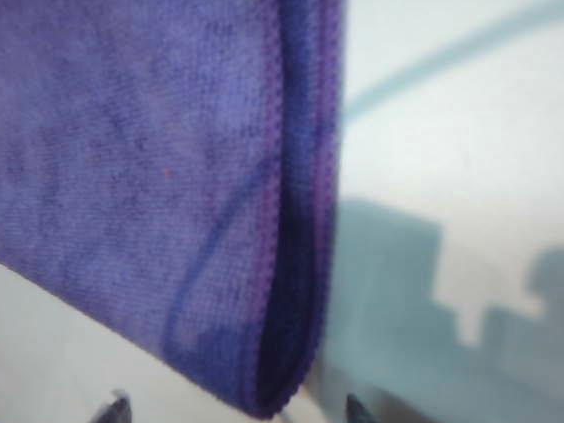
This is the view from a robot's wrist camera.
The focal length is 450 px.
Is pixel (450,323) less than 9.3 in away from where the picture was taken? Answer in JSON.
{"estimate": true}
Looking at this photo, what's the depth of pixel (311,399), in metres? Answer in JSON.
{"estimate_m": 0.13}
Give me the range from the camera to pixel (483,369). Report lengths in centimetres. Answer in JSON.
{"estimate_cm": 9}
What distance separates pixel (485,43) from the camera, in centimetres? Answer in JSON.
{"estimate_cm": 8}
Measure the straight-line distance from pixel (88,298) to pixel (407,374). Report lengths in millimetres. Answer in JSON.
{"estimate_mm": 95}
